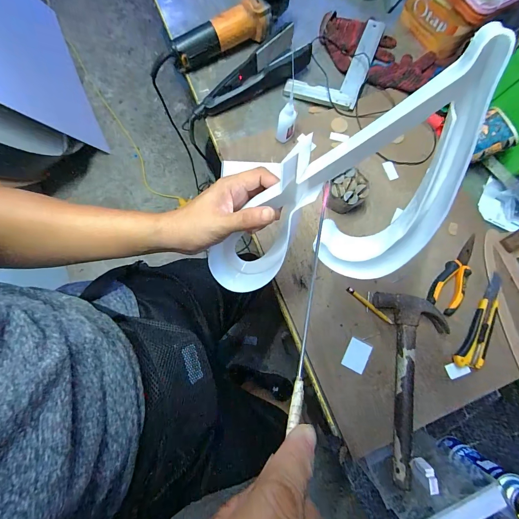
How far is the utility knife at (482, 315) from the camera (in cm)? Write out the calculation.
Edge pixels: (500, 276), (457, 367)
Real size across the view ≈ 17.5 cm
Size in the image = √((500 - 457)² + (367 - 276)²) = 101 px
Focal length ≈ 290 px
Distance = focal length · real size / size in the image = 290 · 17.5 / 101 = 50.2 cm
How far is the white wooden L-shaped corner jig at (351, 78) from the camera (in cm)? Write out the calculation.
Edge pixels: (373, 19), (339, 109)
Real size across the view ≈ 20.4 cm
Size in the image = √((373 - 339)² + (109 - 19)²) = 96 px
Distance = focal length · real size / size in the image = 290 · 20.4 / 96 = 61.6 cm
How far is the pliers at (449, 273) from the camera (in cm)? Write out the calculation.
Edge pixels: (474, 235), (428, 301)
Real size across the view ≈ 14.4 cm
Size in the image = √((474 - 428)² + (301 - 235)²) = 80 px
Distance = focal length · real size / size in the image = 290 · 14.4 / 80 = 52.2 cm
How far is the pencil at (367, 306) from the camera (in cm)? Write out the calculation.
Edge pixels: (347, 287), (392, 325)
Real size across the view ≈ 10.4 cm
Size in the image = √((392 - 347)² + (325 - 287)²) = 59 px
Distance = focal length · real size / size in the image = 290 · 10.4 / 59 = 51.1 cm
